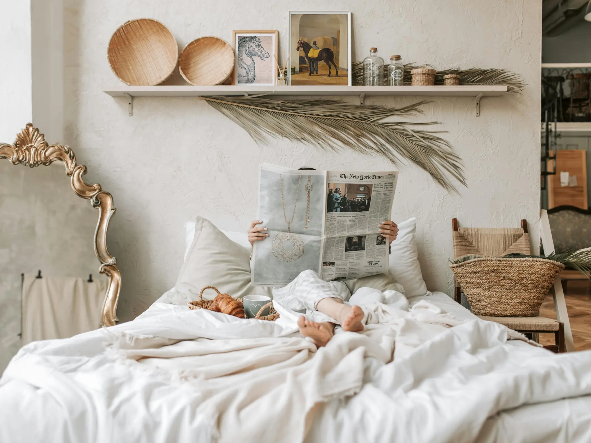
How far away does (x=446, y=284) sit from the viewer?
95.0 inches

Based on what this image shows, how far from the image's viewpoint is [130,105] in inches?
96.0

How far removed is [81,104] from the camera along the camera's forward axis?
2.46 m

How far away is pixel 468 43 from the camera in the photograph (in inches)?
93.2

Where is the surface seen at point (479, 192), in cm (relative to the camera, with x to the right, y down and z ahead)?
(95, -15, 238)

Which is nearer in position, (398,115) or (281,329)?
(281,329)

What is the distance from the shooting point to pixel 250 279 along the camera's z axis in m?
2.04

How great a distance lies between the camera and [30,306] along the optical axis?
2.21 m

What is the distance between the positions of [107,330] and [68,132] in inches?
65.1

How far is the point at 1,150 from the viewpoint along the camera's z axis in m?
2.20

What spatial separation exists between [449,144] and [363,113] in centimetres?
47

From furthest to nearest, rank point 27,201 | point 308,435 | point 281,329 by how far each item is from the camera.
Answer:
point 27,201
point 281,329
point 308,435

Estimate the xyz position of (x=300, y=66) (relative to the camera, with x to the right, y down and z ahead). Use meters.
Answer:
(0.02, -0.79, 2.37)

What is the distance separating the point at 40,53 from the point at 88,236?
96 centimetres

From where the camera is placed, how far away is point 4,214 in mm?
2193

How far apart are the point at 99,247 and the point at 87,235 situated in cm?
9

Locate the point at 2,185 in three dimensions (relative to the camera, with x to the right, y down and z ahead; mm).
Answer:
(-1393, -170, 2201)

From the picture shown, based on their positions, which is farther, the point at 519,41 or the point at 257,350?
the point at 519,41

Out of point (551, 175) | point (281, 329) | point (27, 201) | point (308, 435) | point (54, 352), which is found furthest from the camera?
point (551, 175)

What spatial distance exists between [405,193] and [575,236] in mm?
1226

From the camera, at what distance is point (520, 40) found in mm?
2357

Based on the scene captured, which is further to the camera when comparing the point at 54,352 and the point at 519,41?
the point at 519,41

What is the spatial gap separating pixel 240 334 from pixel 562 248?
243 centimetres
